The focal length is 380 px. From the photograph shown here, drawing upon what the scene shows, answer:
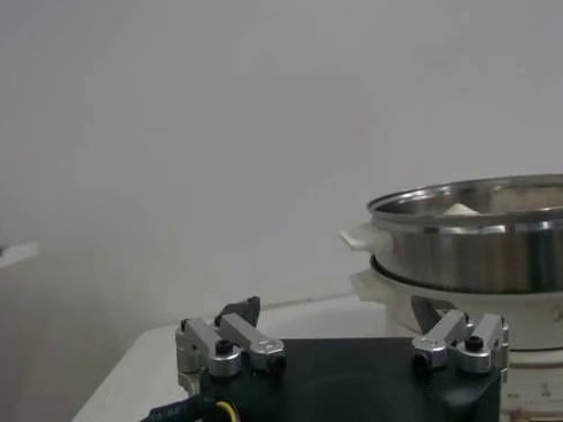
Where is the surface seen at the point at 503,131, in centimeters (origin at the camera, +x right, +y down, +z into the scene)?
(45.7, -16.4, 73.1)

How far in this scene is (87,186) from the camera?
2.400 ft

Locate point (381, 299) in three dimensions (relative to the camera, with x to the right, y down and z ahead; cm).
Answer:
(11.0, 9.8, 40.6)

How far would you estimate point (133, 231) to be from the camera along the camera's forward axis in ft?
2.45

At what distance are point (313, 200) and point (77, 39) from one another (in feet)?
1.66

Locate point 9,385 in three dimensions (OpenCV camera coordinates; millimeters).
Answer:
(-532, 344, 787)

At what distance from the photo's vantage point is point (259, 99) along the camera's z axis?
71.4cm

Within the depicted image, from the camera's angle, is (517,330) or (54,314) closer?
(517,330)

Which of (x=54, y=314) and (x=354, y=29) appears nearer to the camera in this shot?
(x=354, y=29)

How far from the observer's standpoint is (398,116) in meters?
0.72

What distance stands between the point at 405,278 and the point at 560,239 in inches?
5.72

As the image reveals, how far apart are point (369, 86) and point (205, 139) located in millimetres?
328

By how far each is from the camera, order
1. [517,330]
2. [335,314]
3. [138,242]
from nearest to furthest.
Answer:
[517,330]
[335,314]
[138,242]

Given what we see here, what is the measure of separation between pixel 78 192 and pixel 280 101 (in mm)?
411

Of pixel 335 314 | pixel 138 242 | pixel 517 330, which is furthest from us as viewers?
pixel 138 242

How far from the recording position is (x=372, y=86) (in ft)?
2.34

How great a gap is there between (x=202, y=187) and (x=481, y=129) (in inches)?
22.37

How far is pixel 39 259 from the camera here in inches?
29.55

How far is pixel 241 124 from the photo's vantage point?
720mm

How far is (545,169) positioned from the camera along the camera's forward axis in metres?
0.74

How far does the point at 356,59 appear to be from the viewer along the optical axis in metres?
0.70

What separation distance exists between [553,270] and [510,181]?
0.27m
